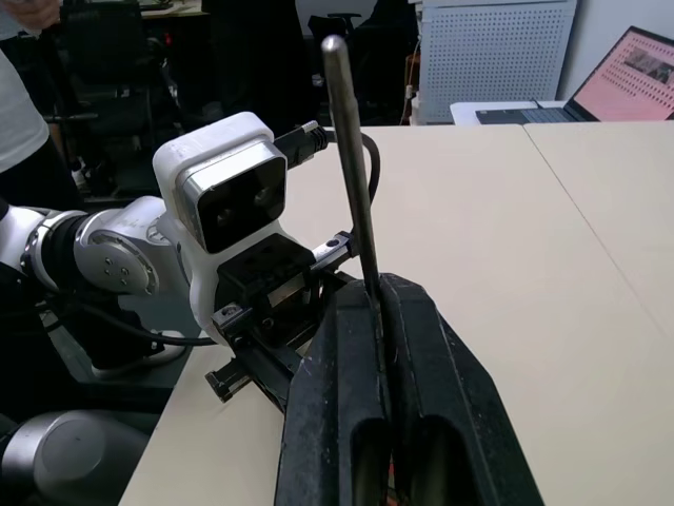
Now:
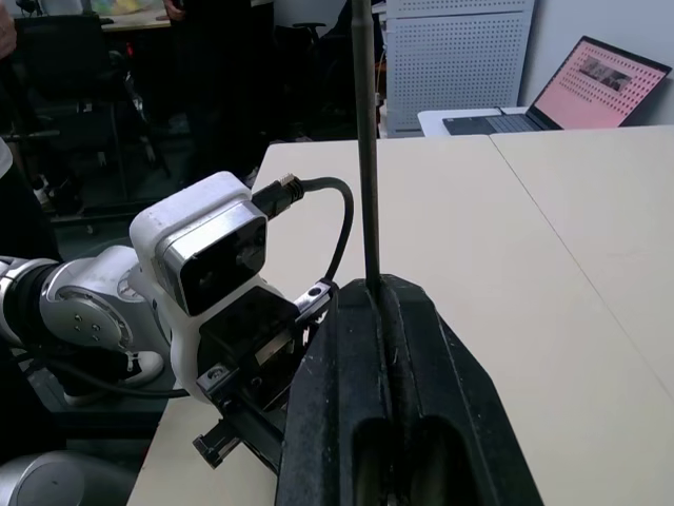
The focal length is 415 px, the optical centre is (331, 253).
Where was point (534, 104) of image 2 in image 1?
[573, 98]
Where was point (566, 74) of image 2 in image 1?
[609, 66]
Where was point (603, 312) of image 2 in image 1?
[635, 304]
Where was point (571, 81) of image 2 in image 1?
[614, 74]
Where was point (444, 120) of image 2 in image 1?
[477, 112]
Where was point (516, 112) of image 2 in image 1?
[554, 106]
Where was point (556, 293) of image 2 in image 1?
[585, 283]
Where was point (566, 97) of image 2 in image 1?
[608, 90]
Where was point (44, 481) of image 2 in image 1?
[68, 436]
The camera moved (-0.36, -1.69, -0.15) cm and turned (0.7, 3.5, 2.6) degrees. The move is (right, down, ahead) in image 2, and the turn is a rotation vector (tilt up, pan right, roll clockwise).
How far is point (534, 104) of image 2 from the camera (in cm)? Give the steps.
Match in image 1: (573, 98)
Lens distortion: small
Without the rotation = (573, 98) rotated by (-0.7, -3.5, -2.6) degrees = (532, 99)
Shift in y = 99 - 104 = -5 px, too small to triangulate
Depth by eye: about 112.3 cm
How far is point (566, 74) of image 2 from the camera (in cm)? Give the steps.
Match in image 1: (609, 66)
Lens distortion: small
Without the rotation = (609, 66) rotated by (-0.7, -3.5, -2.6) degrees = (564, 68)
Shift in y = 68 - 74 = -6 px, too small to triangulate
Depth by eye: about 105.0 cm
